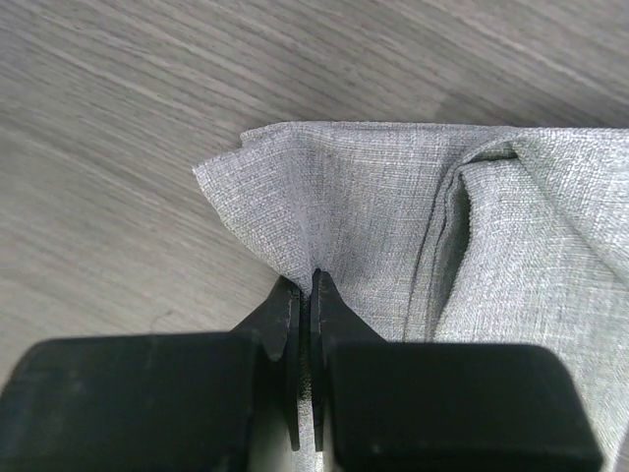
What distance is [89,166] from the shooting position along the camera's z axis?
14.9 cm

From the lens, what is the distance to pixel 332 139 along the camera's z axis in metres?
0.131

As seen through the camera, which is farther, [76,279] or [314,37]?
[76,279]

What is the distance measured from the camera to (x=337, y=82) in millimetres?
133

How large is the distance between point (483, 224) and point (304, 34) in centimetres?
8.7

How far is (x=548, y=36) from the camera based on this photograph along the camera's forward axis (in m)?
0.124

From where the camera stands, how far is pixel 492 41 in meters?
0.126

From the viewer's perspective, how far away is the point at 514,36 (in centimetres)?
12.5

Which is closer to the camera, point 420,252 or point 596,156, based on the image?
point 596,156

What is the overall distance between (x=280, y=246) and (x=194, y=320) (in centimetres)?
6.7

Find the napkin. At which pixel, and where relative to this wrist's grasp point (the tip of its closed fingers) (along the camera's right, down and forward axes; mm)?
(393, 197), offset (30, -31, -16)

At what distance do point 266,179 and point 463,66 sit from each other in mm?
76

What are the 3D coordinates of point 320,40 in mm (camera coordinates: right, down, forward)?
(2, -66, 130)

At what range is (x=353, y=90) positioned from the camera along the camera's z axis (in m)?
0.134

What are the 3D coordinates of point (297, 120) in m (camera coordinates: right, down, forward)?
(-0.007, -0.041, 0.138)

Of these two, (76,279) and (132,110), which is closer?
(132,110)

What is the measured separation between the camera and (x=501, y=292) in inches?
5.12

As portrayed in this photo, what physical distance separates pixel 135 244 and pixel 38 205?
0.042m
